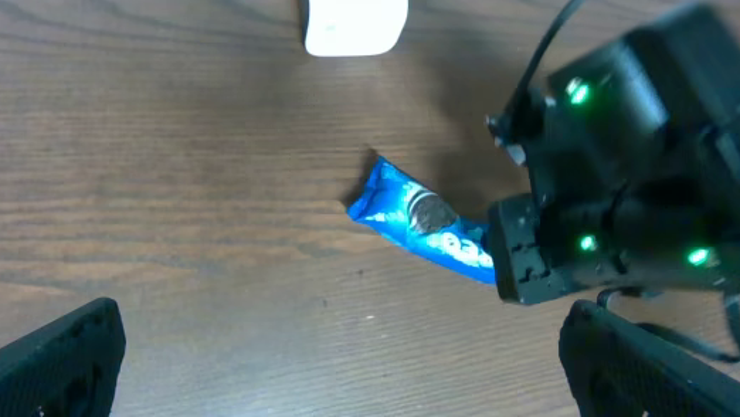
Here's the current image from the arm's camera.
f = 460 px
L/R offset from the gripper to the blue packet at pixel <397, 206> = 4.5 cm to the right.
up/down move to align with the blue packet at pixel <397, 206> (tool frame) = 11.7 cm down.
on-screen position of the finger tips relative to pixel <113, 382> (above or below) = Above.
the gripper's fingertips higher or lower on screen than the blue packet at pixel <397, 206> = Lower.
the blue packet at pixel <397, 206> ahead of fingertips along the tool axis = 23.9 cm.
